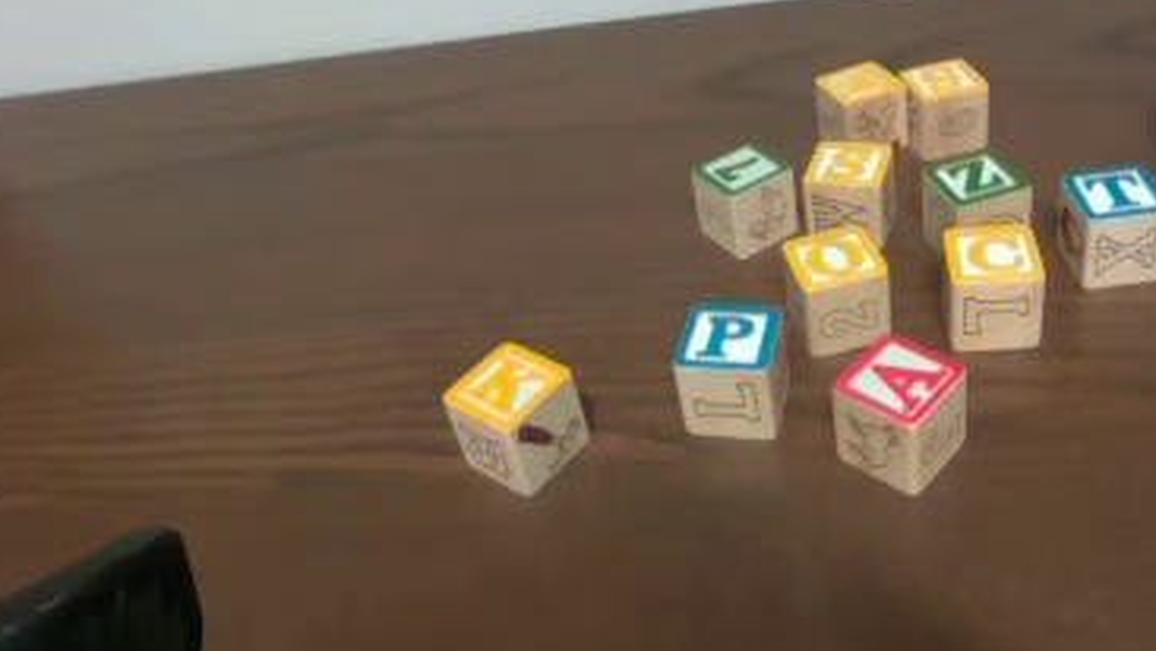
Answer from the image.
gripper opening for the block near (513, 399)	4 centimeters
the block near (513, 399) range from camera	31 centimeters
